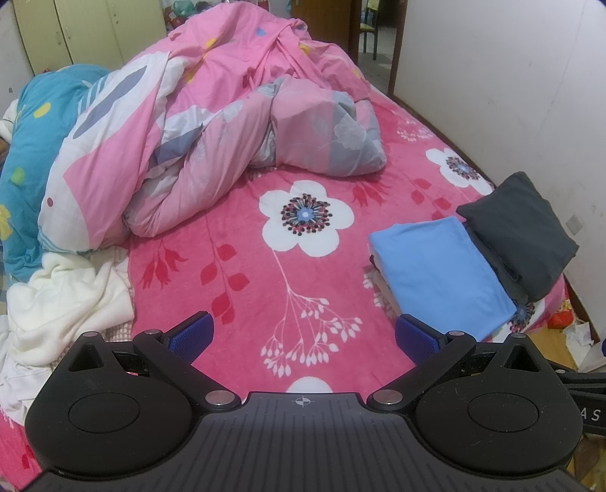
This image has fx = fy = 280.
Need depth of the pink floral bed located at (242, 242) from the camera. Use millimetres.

Approximately 679 millimetres.

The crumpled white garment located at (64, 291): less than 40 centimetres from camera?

No.

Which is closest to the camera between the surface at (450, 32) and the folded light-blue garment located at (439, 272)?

The folded light-blue garment located at (439, 272).

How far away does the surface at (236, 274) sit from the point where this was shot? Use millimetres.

Approximately 634 millimetres.

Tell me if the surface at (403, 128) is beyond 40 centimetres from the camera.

Yes.

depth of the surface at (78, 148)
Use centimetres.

Approximately 43.4 centimetres.

